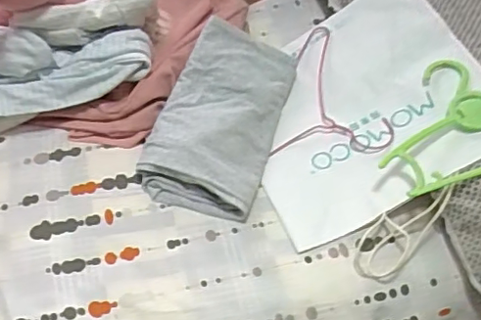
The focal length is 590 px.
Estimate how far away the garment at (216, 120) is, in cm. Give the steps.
Endpoints: (237, 27), (167, 206)
True size ≈ 25.8 cm
Apparent size = √((237 - 167)² + (206 - 27)²) = 192 px
Depth = focal length · true size / apparent size = 590 · 25.8 / 192 = 79.3 cm
